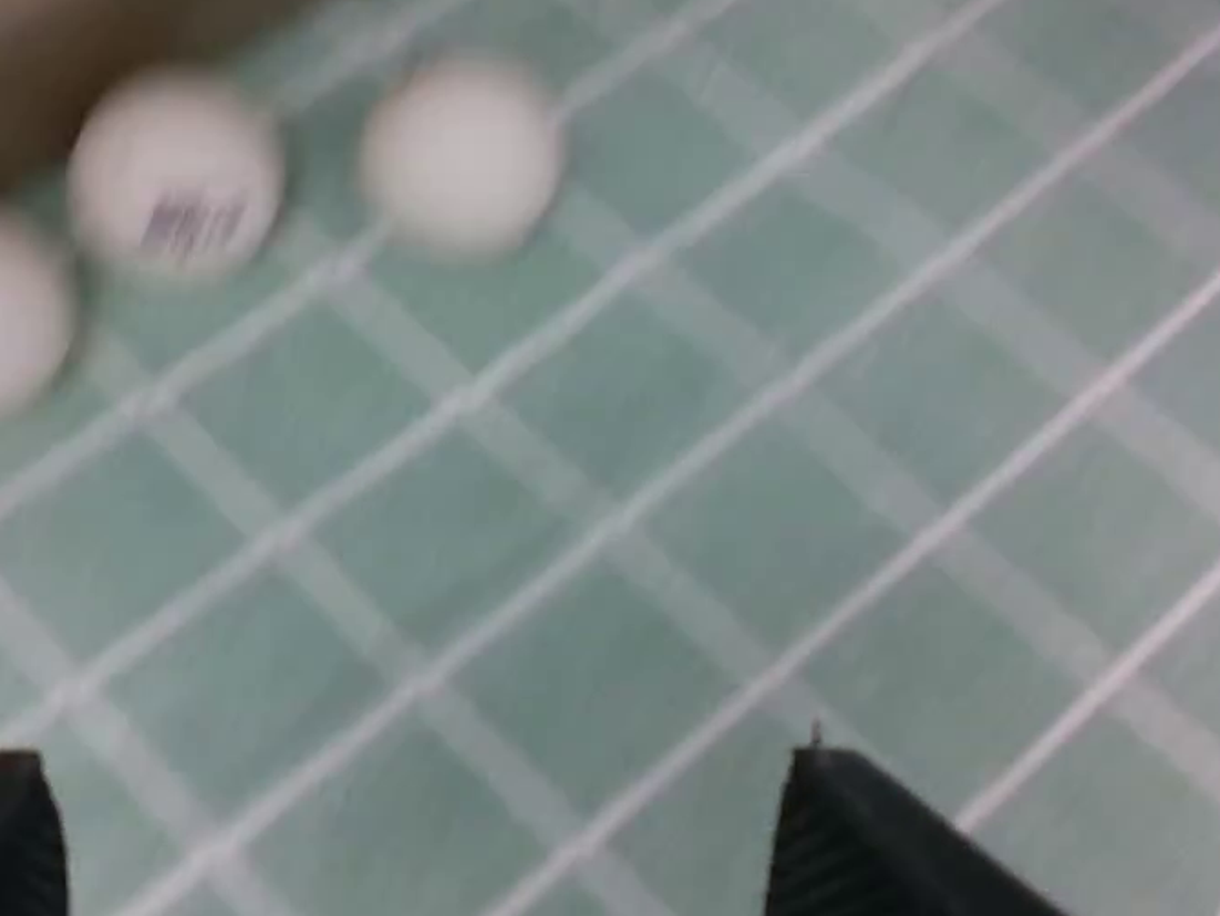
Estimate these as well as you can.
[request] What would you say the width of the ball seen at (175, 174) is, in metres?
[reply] 0.039 m.
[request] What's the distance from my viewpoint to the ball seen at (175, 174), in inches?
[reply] 11.4 in.
